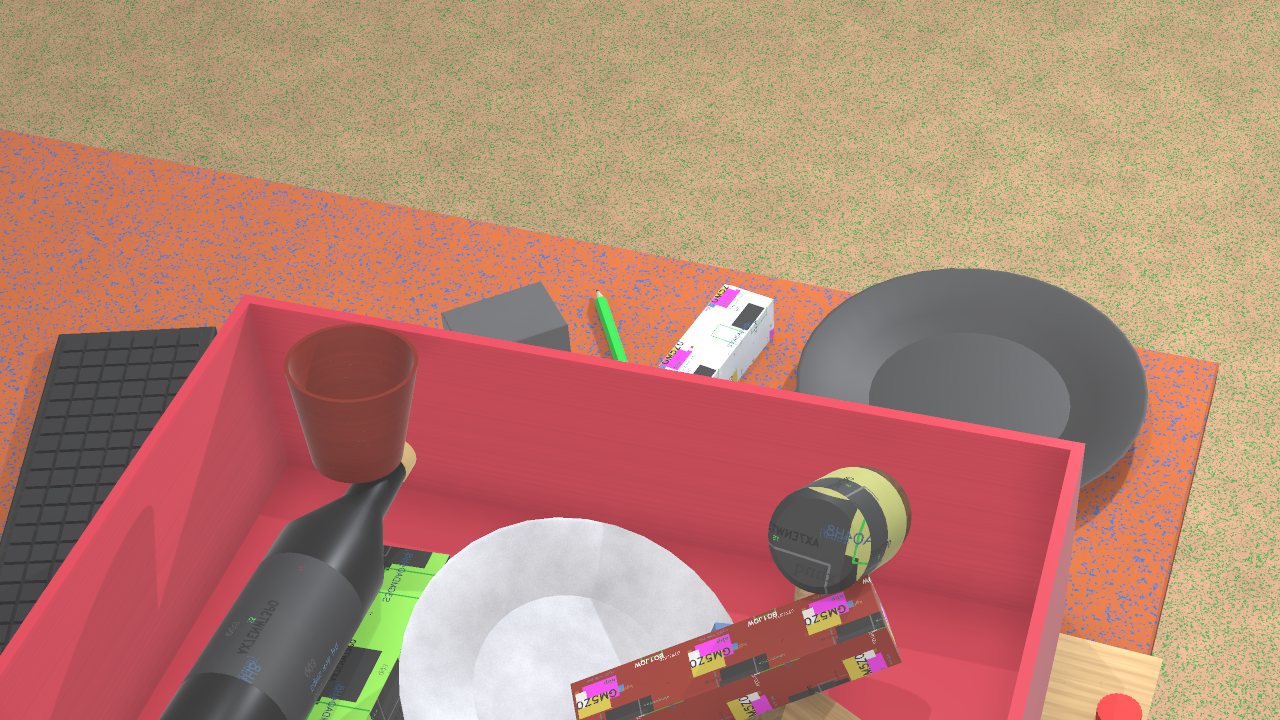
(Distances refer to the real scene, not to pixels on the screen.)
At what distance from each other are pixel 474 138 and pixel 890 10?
0.655 meters

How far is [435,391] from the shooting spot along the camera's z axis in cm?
149.9

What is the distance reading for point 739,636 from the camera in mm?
1295

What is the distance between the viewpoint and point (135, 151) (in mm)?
2932

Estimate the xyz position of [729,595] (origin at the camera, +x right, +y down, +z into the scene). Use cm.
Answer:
(6.4, 16.7, 149.0)

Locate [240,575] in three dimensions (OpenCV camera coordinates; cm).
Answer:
(-29.2, 15.7, 153.1)

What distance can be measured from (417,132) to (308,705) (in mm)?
1726

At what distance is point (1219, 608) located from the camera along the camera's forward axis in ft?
7.311

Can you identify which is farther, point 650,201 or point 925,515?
point 650,201

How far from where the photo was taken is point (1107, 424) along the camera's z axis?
157.7cm

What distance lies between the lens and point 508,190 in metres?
2.820

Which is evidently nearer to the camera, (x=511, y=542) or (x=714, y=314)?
(x=511, y=542)

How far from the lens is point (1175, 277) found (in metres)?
2.616

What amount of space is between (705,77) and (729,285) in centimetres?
135.0

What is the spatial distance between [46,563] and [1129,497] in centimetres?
79.5

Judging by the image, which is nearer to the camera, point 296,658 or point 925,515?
point 296,658

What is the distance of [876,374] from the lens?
5.398 ft
